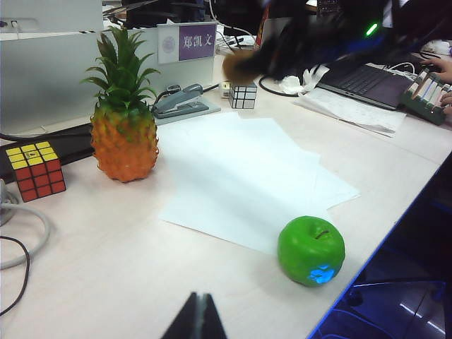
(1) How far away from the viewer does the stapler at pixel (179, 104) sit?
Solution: From the viewpoint of this photo, the stapler at pixel (179, 104) is 28.7 inches away.
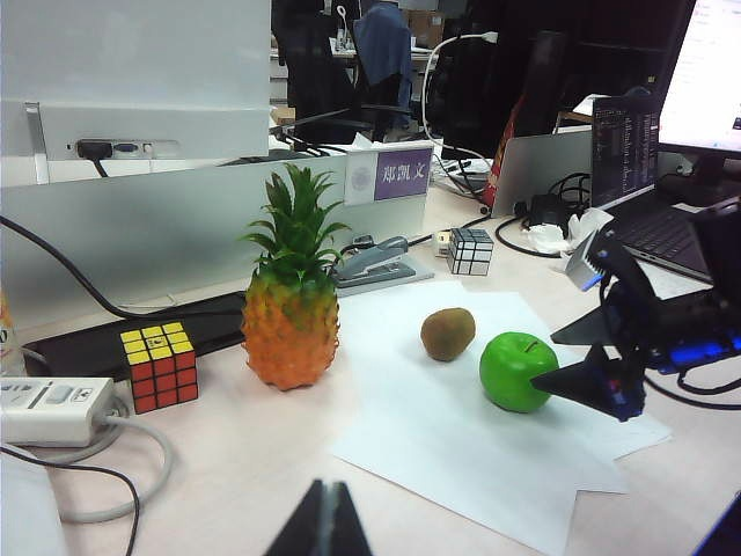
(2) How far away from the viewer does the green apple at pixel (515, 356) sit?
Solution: From the viewpoint of this photo, the green apple at pixel (515, 356) is 20.6 inches away.
